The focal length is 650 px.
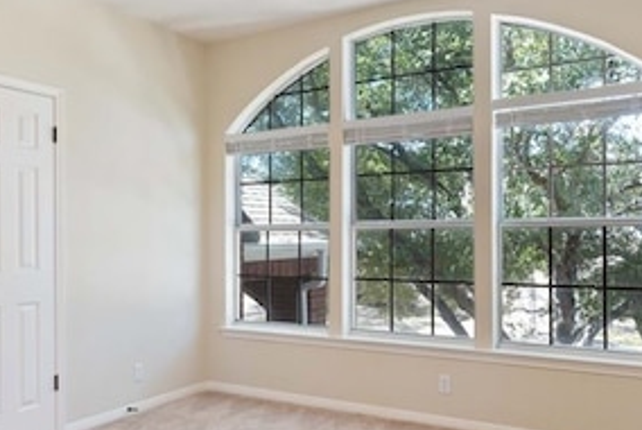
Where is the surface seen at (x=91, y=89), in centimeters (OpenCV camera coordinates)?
(-150, -81, 416)

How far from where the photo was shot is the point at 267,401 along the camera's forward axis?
185 inches

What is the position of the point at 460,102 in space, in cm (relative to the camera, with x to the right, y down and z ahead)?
(86, -70, 432)

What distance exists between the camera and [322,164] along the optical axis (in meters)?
4.81

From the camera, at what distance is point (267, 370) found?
15.8 feet

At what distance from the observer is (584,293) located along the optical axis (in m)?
3.97

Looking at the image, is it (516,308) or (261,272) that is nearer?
(516,308)

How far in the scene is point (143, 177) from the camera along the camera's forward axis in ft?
15.0

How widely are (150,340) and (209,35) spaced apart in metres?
2.34

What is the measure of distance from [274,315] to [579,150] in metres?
2.43

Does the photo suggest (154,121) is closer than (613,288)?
No

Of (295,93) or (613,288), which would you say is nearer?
(613,288)

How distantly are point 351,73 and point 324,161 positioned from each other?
65cm

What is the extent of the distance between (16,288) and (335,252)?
2.12 m

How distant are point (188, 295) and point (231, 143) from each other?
1.22m

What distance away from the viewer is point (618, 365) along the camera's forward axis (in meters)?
3.73

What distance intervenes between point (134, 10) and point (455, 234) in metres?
2.61

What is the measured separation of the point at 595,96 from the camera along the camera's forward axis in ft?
12.7

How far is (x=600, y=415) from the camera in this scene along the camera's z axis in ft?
12.4

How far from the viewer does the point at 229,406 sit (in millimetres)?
4562

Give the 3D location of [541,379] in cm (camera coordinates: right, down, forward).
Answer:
(126, 96, 393)
